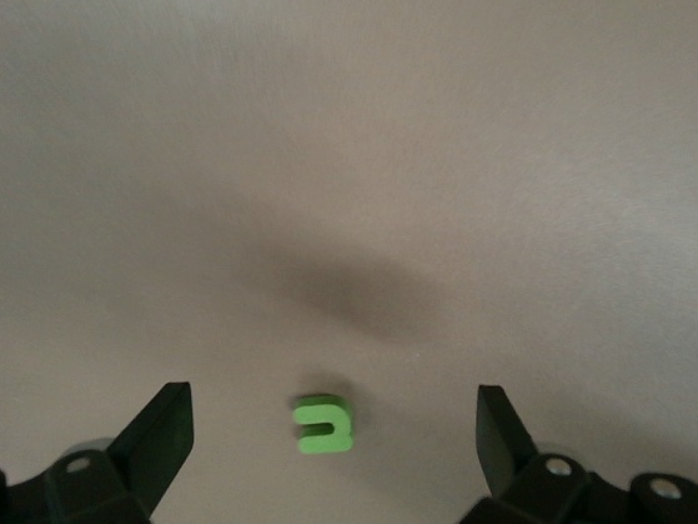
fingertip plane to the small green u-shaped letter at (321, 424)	4.8 centimetres
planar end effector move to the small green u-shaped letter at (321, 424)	0.9 centimetres to the left / 2.9 centimetres down
